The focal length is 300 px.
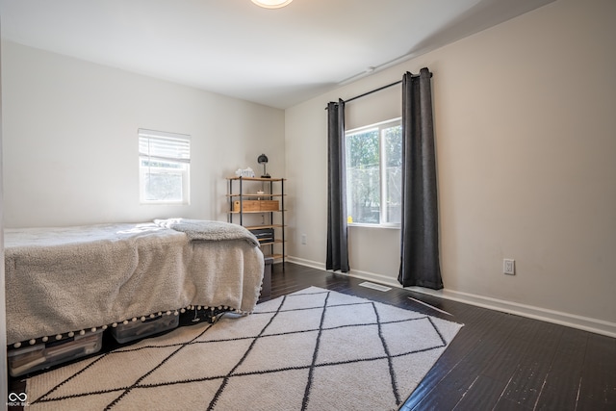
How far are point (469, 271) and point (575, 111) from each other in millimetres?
1452

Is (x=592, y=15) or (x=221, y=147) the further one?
(x=221, y=147)

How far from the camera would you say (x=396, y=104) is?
3.21m

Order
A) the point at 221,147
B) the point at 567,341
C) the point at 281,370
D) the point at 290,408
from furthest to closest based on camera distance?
the point at 221,147, the point at 567,341, the point at 281,370, the point at 290,408

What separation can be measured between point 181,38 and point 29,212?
2085 millimetres

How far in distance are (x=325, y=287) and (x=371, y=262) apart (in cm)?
67

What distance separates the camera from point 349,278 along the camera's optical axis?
3486 mm

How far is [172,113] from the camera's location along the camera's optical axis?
3.61 meters

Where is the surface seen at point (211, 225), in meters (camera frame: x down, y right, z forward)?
(0.15, -0.73, 2.29)

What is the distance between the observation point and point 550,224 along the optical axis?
228 centimetres

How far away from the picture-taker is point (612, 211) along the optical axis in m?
2.03

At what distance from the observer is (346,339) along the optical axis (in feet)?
6.48

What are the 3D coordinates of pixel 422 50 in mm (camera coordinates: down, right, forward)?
(-1491, 1098, 2904)

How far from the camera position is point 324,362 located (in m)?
1.71

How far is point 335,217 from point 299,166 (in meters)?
1.10

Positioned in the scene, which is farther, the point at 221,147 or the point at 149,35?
the point at 221,147

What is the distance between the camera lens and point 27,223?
2.73 metres

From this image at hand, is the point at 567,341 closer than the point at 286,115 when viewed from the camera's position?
Yes

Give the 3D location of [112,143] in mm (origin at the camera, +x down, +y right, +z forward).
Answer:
(-650, -2066, 3184)

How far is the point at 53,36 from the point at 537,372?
168 inches

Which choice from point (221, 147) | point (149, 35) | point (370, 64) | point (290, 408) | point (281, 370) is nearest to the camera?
point (290, 408)

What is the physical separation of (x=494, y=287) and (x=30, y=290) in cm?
315

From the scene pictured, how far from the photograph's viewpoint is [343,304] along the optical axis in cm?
261
